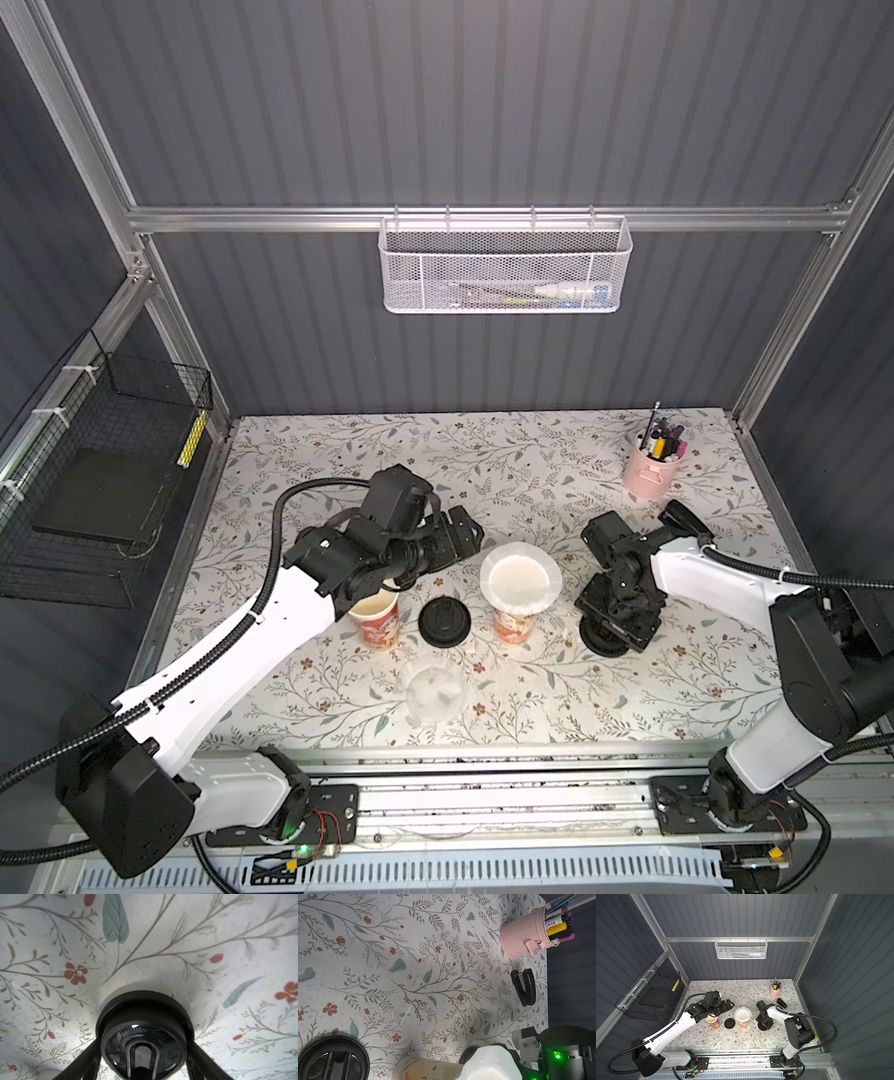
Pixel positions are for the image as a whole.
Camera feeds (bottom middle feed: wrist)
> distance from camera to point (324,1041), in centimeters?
22.9 cm.
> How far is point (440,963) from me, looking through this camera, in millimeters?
376 mm.
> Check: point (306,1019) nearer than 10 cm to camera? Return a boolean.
False
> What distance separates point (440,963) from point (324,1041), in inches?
9.3 in.
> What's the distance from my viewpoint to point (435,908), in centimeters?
38.7 cm.
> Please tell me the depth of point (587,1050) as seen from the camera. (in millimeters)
188 mm.
